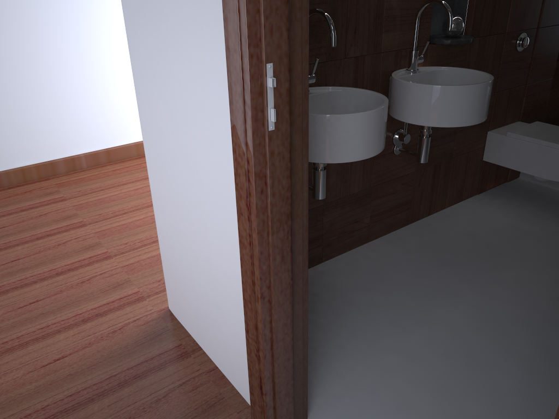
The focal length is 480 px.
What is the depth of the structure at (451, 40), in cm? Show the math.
Edges: (429, 39), (472, 40)
True size ≈ 20.9 cm
Size in pixels = √((472 − 429)² + (40 − 39)²) = 43 px
Depth = focal length × true size / size in pixels = 480 × 20.9 / 43 = 233.3 cm
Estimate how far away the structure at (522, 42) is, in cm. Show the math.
Edges: (522, 32), (522, 50)
True size ≈ 9.6 cm
Size in pixels = 50 − 32 = 18 px
Depth = focal length × true size / size in pixels = 480 × 9.6 / 18 = 256.0 cm
